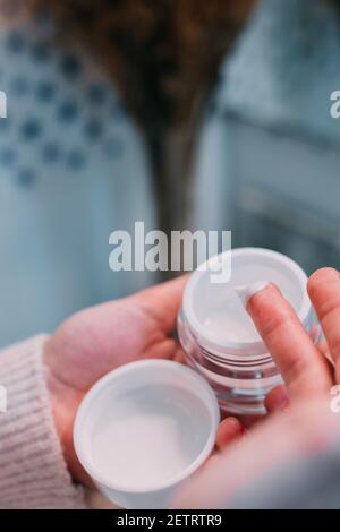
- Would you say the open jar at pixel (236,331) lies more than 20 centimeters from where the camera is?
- Yes
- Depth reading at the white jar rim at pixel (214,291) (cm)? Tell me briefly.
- Around 38.9 centimeters.
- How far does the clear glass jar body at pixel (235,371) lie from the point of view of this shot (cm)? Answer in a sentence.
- The depth is 36.5 centimeters.
